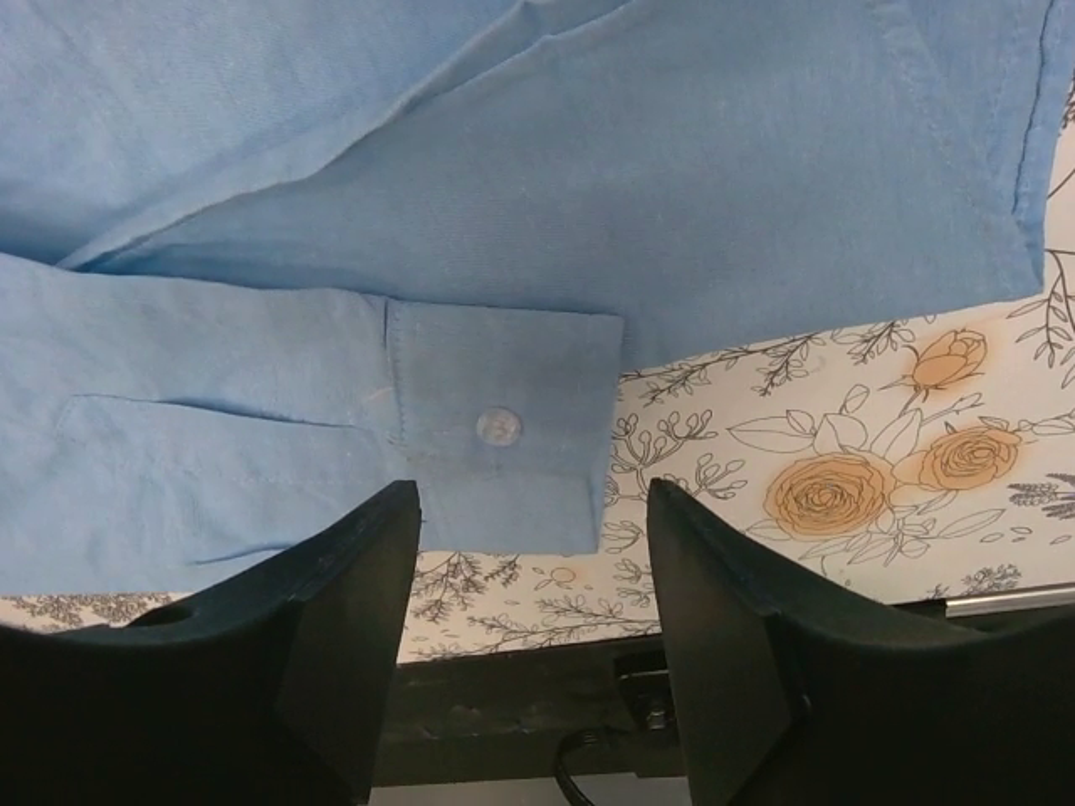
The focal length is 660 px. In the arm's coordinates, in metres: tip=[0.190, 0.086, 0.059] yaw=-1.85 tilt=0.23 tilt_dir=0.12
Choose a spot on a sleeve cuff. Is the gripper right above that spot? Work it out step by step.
Sleeve cuff: at (506, 393)
Going straight down, the gripper lands at: (547, 389)
Error right in the picture ≈ -0.011 m
Error up in the picture ≈ -0.004 m
Picture right, in the arm's axes = (cos(yaw), sin(yaw)) = (cos(-1.85), sin(-1.85)) = (-0.276, -0.961)
Picture up, in the arm's axes = (-sin(yaw), cos(yaw)) = (0.961, -0.276)
Move = error right × picture right + error up × picture up = -0.011 × (-0.276, -0.961) + (-0.004) × (0.961, -0.276) = (-0.001, 0.012) m
Target = tip + move = (0.190, 0.086) + (-0.001, 0.012) = (0.189, 0.098) m
Length of the move = √((-0.001)² + 0.012²) = 0.012 m
Lined up (within 0.02 m)? 0.012 < 0.02, so yes
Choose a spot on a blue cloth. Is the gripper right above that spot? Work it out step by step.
Blue cloth: at (592, 188)
Going straight down, the gripper lands at: (547, 389)
Error right in the picture ≈ 0.009 m
Error up in the picture ≈ 0.055 m
Picture right, in the arm's axes = (cos(yaw), sin(yaw)) = (cos(-1.85), sin(-1.85)) = (-0.276, -0.961)
Picture up, in the arm's axes = (-sin(yaw), cos(yaw)) = (0.961, -0.276)
Move = error right × picture right + error up × picture up = 0.009 × (-0.276, -0.961) + 0.055 × (0.961, -0.276) = (0.050, -0.024) m
Target = tip + move = (0.190, 0.086) + (0.050, -0.024) = (0.240, 0.062) m
Length of the move = √(0.050² + (-0.024)²) = 0.055 m
Lined up (within 0.02 m)? 0.055 ≥ 0.02, so no
